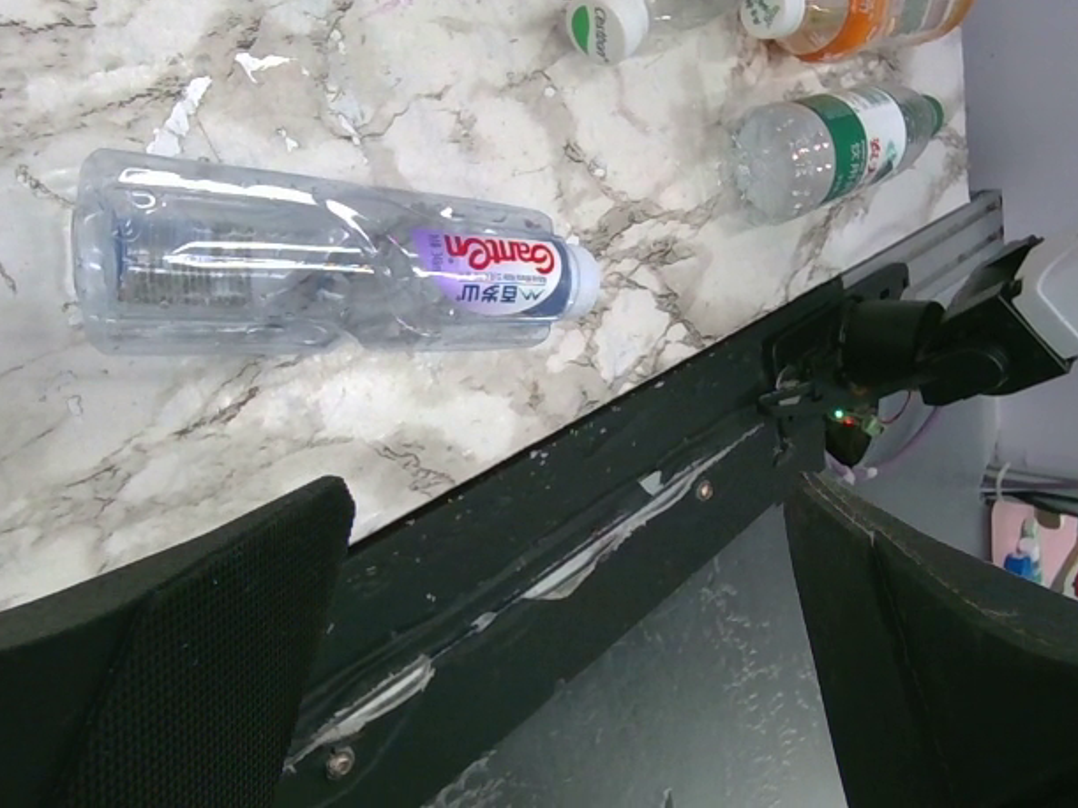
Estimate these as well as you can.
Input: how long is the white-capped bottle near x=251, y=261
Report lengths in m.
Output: 0.175 m
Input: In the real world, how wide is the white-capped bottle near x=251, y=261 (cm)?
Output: 5.2 cm
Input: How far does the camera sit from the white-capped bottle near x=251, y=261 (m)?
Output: 0.217 m
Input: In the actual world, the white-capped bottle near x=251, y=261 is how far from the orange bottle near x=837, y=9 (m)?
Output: 0.341 m
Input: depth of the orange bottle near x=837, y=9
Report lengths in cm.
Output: 40.8 cm
